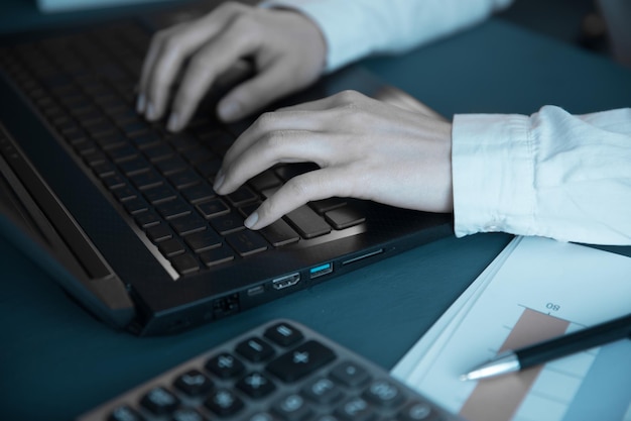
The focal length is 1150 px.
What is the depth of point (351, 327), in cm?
67.5
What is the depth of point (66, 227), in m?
0.71
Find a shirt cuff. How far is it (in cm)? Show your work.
Location: (493, 174)
Edge pixels: (489, 114), (495, 231)
Size in pixels = √((495 − 489)² + (231 − 114)²) = 117 px
Actual size ≈ 7.5 cm
Distance from the camera = focal length × actual size ÷ size in pixels = 1150 × 7.5 ÷ 117 = 73.7 cm
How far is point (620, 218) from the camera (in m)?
0.73
